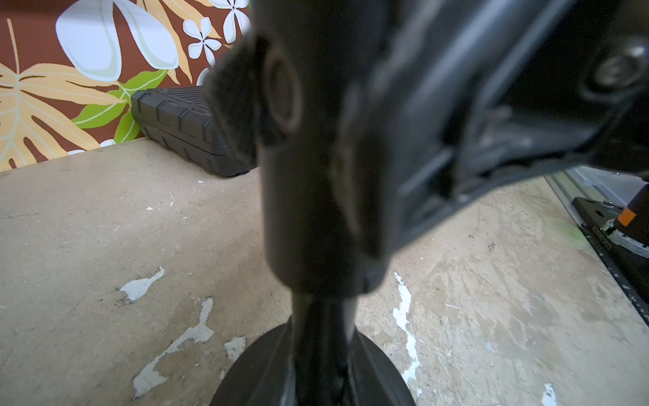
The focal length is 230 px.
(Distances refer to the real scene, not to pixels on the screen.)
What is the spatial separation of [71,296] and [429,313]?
0.910 ft

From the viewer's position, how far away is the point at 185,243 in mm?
225

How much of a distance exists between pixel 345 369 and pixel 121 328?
0.570 feet

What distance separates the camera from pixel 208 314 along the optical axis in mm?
169

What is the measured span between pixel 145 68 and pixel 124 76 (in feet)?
0.138

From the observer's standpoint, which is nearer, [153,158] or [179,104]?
[179,104]

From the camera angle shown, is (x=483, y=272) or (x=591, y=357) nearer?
(x=591, y=357)

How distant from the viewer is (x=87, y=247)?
0.695 ft

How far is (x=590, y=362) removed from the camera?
0.162m

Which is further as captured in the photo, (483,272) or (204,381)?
(483,272)

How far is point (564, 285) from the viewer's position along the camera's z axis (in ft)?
0.715

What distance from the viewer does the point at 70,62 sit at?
36.2 cm

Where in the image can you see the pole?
(309,210)

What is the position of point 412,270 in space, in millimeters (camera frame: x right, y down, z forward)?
(87, 63, 219)

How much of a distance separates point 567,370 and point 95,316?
1.087 ft

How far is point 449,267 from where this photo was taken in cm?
22.4

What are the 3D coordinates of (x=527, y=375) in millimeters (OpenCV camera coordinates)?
(138, 110, 152)

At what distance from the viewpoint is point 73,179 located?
30.4cm
